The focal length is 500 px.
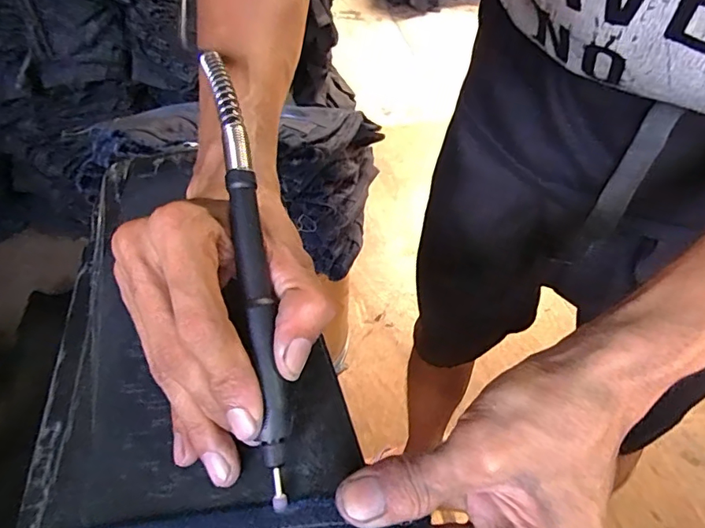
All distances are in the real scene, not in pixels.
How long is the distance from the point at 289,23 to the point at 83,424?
288 mm

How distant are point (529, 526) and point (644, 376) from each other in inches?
2.96

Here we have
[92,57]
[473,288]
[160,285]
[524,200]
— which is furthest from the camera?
[92,57]

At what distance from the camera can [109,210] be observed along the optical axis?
0.340m

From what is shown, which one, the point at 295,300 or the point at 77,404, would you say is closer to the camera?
the point at 295,300

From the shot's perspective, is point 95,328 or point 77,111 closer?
point 95,328

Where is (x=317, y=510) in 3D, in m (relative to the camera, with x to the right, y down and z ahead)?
(-0.015, 0.103, 0.207)

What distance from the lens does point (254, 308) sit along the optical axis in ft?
0.704

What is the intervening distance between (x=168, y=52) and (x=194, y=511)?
1.291 metres

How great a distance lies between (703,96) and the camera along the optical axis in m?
0.263

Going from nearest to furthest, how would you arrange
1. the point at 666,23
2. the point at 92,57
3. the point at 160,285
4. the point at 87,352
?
the point at 160,285, the point at 666,23, the point at 87,352, the point at 92,57

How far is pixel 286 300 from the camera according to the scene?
0.215 metres

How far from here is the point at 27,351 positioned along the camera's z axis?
1160 millimetres

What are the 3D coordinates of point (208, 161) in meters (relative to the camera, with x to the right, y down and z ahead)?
(-0.086, -0.061, 0.293)

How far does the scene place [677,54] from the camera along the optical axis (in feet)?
0.803

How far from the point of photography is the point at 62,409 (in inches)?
9.61

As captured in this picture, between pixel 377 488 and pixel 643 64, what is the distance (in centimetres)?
25.0

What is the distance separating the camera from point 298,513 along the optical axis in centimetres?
20.6

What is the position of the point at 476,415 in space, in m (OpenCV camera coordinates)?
(0.049, 0.060, 0.199)

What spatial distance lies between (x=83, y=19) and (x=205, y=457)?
129.0 cm

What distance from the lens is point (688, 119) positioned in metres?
0.351

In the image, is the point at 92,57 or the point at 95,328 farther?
the point at 92,57

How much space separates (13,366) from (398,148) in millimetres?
1435
